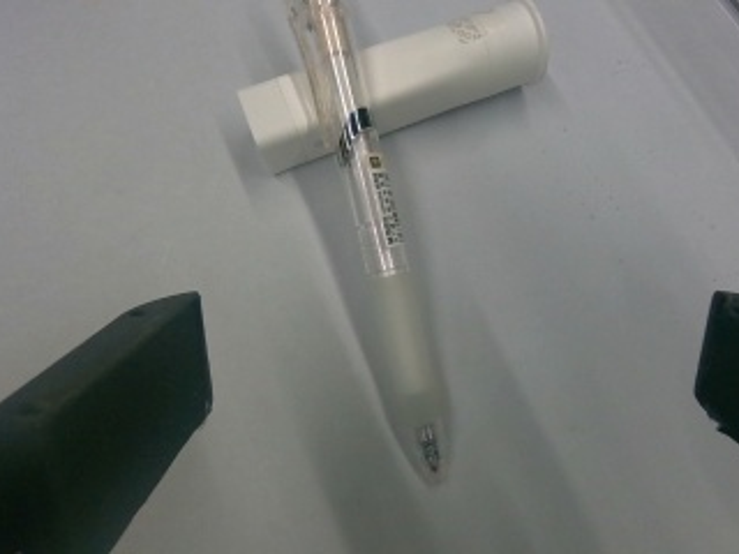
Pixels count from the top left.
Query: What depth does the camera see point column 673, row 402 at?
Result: 5.3 inches.
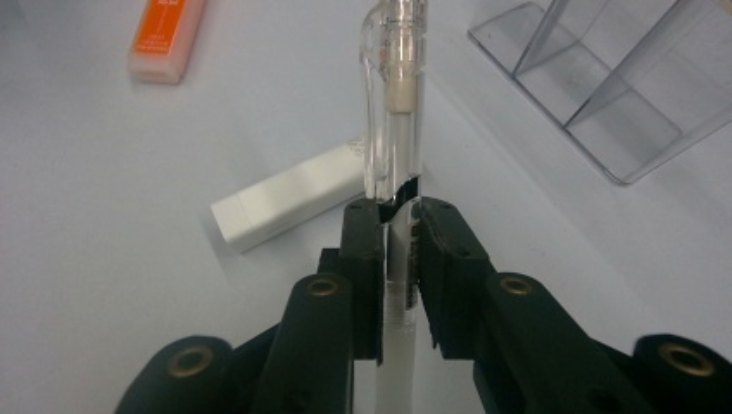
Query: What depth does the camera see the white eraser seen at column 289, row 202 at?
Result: 6.1 inches.
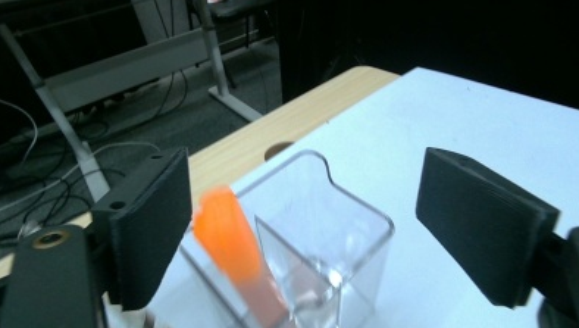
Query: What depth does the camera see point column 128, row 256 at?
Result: 2.7 inches.
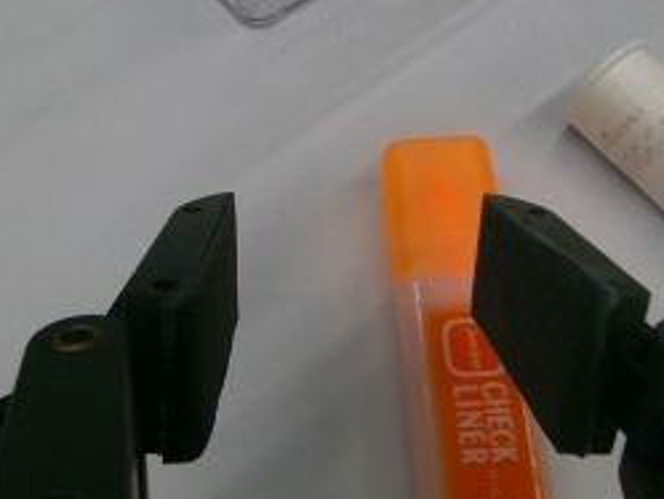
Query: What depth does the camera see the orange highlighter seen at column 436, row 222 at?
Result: 5.5 inches.
